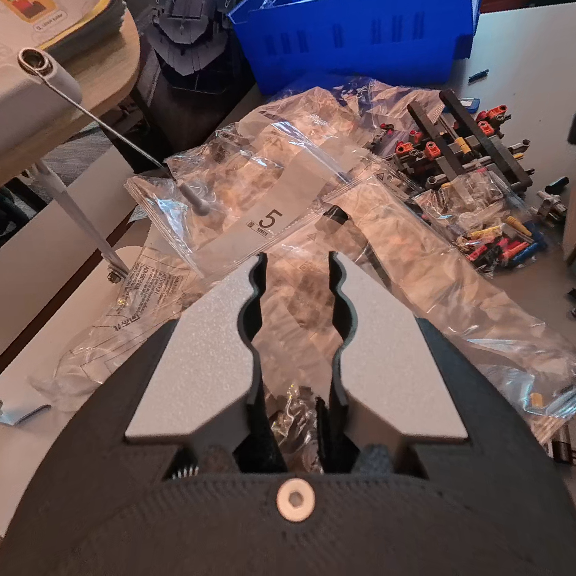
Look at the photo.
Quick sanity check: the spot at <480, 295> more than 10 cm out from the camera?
Yes.
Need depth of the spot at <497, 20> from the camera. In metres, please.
Roughly 0.430 m.
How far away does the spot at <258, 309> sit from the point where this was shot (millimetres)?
Roughly 107 mm.
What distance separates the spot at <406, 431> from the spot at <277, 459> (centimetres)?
Roughly 13.7 cm.
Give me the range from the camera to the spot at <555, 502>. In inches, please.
Roughly 2.0 in.
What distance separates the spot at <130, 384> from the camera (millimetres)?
Roughly 74 mm.
